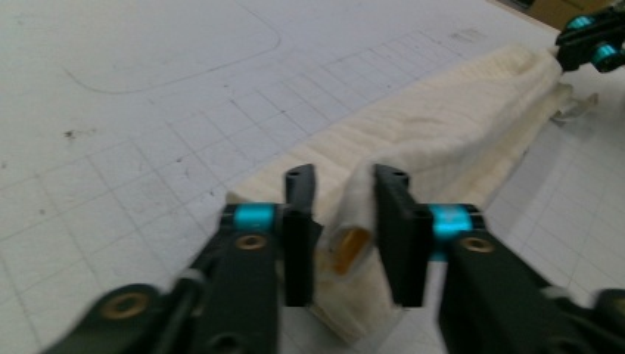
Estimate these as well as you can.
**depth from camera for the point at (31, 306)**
Close to 10.5 cm.

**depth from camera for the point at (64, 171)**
Close to 13.8 cm.

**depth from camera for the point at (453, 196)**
Close to 16.6 cm.

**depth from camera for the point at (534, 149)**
Close to 21.9 cm.

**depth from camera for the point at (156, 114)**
Close to 17.1 cm.

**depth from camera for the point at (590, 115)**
Close to 26.7 cm.

